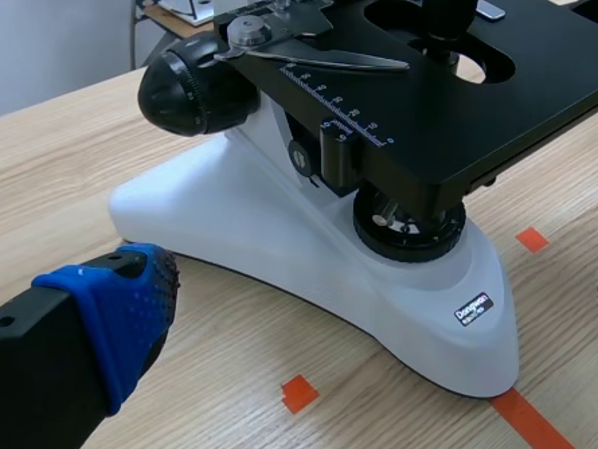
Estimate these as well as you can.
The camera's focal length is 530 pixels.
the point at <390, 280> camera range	28.5 centimetres
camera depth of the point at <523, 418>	29.2 centimetres
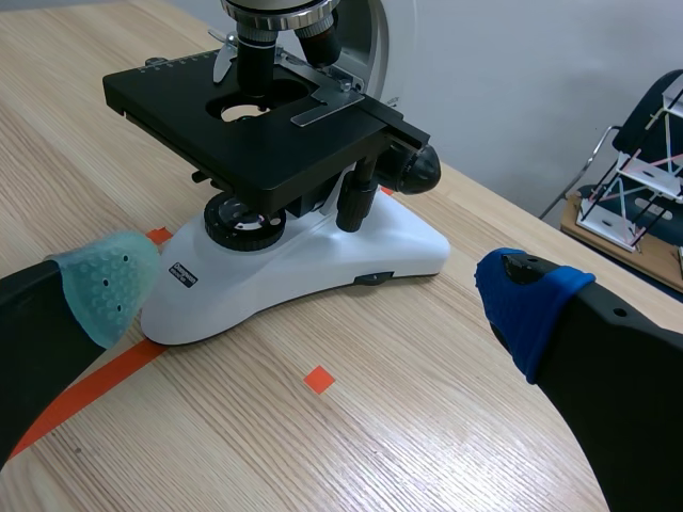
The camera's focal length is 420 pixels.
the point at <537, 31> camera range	110.8 centimetres
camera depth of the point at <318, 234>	36.7 centimetres
